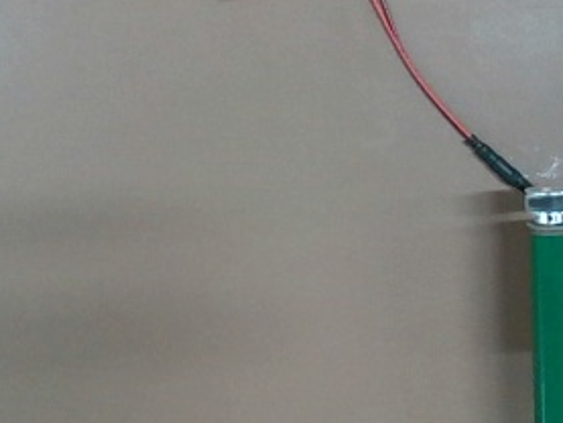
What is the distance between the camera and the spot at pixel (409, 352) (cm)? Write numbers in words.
Fifty-eight centimetres
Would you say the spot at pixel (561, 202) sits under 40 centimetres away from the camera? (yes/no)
No
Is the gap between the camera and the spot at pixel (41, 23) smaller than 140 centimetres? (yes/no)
Yes
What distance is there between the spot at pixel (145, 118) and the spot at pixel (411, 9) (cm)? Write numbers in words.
Twenty centimetres
